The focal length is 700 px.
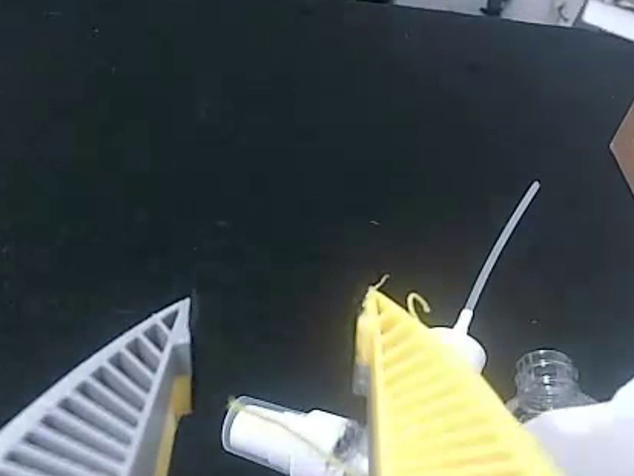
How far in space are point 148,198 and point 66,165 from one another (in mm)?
45

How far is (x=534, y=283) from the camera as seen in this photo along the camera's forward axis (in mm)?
322

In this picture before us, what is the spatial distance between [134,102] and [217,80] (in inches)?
2.09

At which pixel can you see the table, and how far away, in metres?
(36, 161), 0.324 metres

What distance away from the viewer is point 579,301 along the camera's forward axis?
12.49 inches

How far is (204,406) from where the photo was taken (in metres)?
0.248

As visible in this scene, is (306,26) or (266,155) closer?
(266,155)

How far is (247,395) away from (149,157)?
0.142m

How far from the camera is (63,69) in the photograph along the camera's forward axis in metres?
0.381

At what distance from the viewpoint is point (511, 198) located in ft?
1.195

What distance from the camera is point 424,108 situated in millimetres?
414

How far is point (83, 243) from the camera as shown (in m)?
0.293

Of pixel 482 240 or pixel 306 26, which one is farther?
pixel 306 26

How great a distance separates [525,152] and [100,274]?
0.244 m

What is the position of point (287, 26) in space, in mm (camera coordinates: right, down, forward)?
(-19, -140, 457)

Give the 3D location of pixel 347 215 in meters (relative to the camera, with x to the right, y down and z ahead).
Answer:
(0.015, -0.011, 0.334)

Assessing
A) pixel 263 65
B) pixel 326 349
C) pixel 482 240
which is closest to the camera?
pixel 326 349

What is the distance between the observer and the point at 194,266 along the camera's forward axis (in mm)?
294
